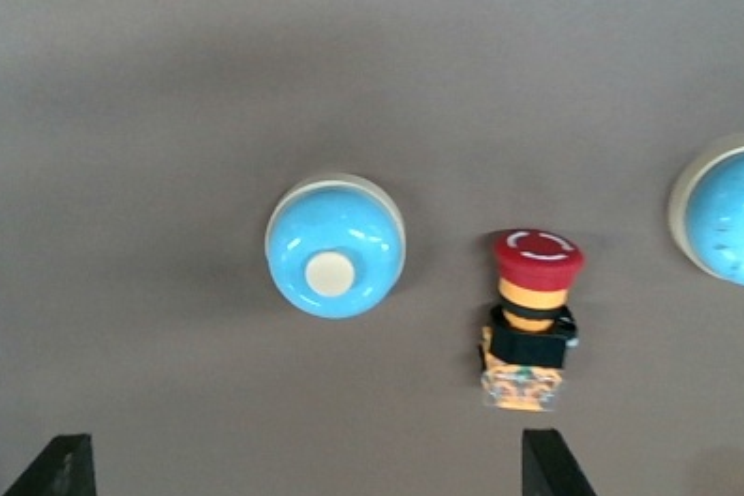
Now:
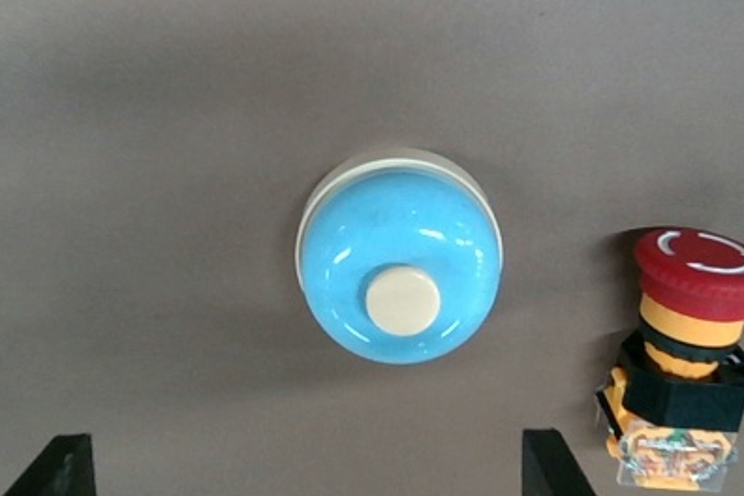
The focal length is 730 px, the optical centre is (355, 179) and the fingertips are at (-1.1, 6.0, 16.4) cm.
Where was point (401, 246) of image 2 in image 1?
[333, 239]
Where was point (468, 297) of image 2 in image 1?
[378, 274]
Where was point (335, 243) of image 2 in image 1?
[289, 235]
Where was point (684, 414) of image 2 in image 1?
[527, 356]
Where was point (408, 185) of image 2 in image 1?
[340, 199]
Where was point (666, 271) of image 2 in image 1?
[509, 258]
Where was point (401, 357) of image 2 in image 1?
[330, 312]
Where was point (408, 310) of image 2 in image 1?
[334, 280]
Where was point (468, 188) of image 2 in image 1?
[381, 203]
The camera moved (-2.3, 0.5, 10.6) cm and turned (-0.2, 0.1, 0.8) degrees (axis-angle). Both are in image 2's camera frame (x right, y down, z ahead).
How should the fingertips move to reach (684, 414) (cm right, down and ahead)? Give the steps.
In image 1: (527, 356)
Lens distortion: small
Corrected for the turn = (527, 356) rotated by (0.2, -0.1, -0.8) degrees = (528, 351)
Disparity in x = 528 - 684 = -156 px
Pixels from centre = 528 - 355 = 173 px
Depth = (focal length * move right - pixels from centre * move ahead) / disparity = (730 * (-2.3) - 173 * 10.6) / (-156) = (-1679 - 1833.8) / (-156) = -3512.8 / (-156) = 22.5 cm
Right of the camera: about 10.3 cm
Down from the camera: about 7.3 cm
From the fingertips = (right, down, depth) - fingertips = (10.3, 7.3, 22.5) - (-1.1, 6.0, 16.4) = (11.4, 1.3, 6.1) cm
If I closed now, would that point be between the fingertips? no
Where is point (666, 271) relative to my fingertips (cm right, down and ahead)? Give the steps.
In image 1: (509, 258)
Lens distortion: small
Corrected for the turn = (509, 258) rotated by (0.2, -0.1, -0.8) degrees = (509, 253)
Disparity in x = 509 - 666 = -157 px
Pixels from centre = 509 - 355 = 154 px
Depth = (focal length * move right - pixels from centre * move ahead) / disparity = (730 * (-2.3) - 154 * 10.6) / (-157) = (-1679 - 1632.4) / (-157) = -3311.4 / (-157) = 21.1 cm
Right of the camera = (x - centre x) * depth / focal length = (666 - 355) * 21.1 / 730 = 9.0 cm
Down from the camera = (y - centre y) * depth / focal length = (271 - 179) * 21.1 / 730 = 2.7 cm
From the fingertips = (right, down, depth) - fingertips = (9.0, 2.7, 21.1) - (-1.1, 6.0, 16.4) = (10.1, -3.3, 4.7) cm
If I closed now, would that point be between the fingertips? no
